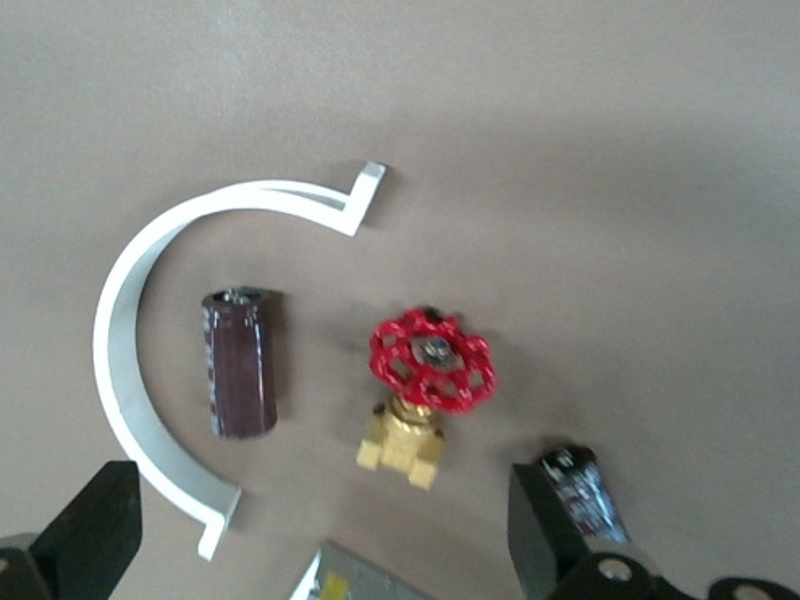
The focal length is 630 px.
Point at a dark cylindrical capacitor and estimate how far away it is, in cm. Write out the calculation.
Pixel: (238, 363)
Endpoints: (235, 287), (242, 437)
Apparent span = sqrt((242 - 235)^2 + (437 - 287)^2) = 150 px
Physical span: about 6.5 cm
Distance = focal length * physical span / apparent span = 630 * 6.5 / 150 = 27.3 cm
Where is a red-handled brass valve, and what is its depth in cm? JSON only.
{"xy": [432, 363], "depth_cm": 24.3}
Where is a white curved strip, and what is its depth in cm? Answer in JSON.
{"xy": [118, 350], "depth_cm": 29.0}
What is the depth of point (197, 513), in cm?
28.9
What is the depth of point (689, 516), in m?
0.277
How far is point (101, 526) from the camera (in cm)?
12.9
